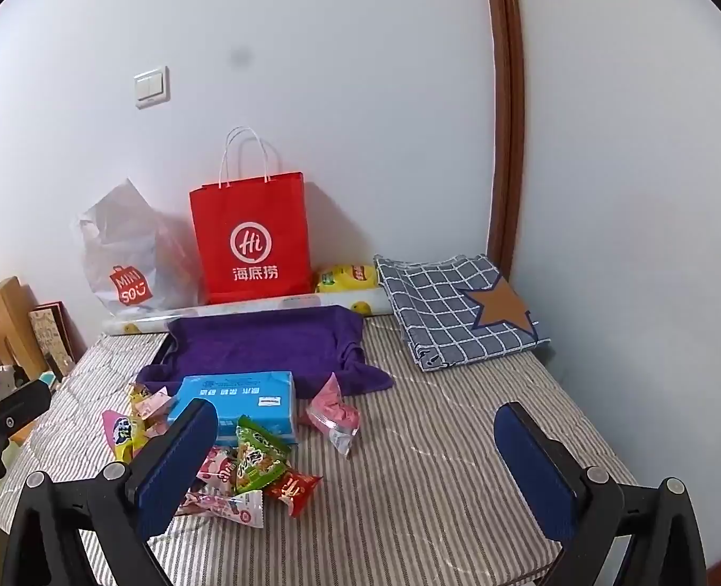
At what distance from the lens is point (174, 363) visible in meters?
0.489

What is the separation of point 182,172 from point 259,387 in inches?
20.91

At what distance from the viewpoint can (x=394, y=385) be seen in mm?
464

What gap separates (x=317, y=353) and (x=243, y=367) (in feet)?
0.408

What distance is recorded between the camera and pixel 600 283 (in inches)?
17.88

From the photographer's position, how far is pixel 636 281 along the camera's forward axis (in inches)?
14.44

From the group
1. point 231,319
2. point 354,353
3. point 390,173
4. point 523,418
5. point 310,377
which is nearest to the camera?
point 523,418

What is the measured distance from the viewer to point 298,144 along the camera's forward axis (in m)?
0.634

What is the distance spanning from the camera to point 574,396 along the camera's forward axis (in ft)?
1.702

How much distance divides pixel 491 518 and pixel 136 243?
28.21 inches

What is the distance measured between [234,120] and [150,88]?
0.230 meters

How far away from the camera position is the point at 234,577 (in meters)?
0.200

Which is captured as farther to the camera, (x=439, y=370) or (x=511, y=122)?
(x=511, y=122)

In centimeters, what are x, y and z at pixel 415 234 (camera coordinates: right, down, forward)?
(13.2, -13.9, 76.8)

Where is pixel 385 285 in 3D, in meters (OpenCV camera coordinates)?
(0.047, -0.013, 0.609)

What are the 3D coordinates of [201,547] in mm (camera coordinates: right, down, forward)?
(-159, 252, 223)

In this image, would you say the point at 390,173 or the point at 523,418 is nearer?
the point at 523,418

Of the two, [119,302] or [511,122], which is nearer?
[119,302]

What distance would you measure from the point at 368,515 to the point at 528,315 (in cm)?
46.5

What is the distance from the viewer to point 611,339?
427 mm

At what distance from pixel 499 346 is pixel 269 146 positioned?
0.593 m

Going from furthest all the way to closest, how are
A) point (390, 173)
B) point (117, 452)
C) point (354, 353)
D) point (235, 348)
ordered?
point (390, 173)
point (235, 348)
point (354, 353)
point (117, 452)

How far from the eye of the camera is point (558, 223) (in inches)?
21.90
